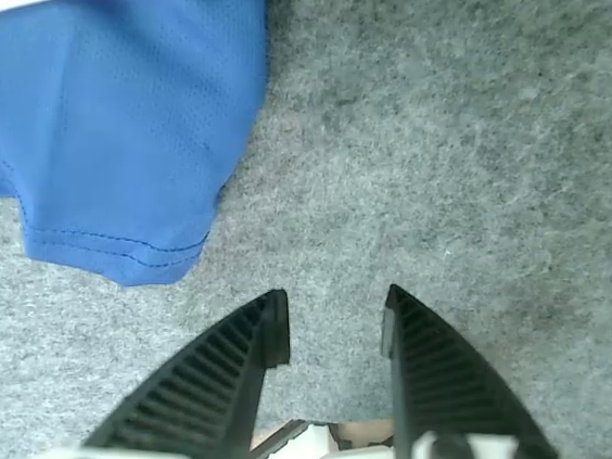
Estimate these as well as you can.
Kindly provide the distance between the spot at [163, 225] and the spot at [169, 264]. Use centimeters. roughly 1.6 cm
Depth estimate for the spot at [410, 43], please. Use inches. About 5.9 in from the camera.
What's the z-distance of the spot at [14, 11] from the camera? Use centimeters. About 10.8 cm from the camera.
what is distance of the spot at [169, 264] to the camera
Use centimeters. Looks like 15.1 cm.
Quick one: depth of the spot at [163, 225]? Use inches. Its depth is about 5.6 in.
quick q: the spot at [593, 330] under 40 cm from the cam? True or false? true
